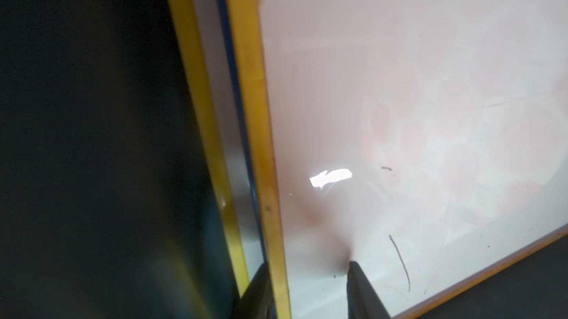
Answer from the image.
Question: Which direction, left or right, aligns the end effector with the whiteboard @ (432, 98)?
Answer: right

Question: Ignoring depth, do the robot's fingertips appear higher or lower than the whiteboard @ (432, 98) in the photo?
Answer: lower

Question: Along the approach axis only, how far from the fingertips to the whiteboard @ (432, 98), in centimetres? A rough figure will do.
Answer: 1 centimetre

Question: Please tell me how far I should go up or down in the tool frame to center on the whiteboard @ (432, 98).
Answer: 2.6 inches up

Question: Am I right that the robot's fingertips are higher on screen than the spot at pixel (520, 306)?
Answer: yes

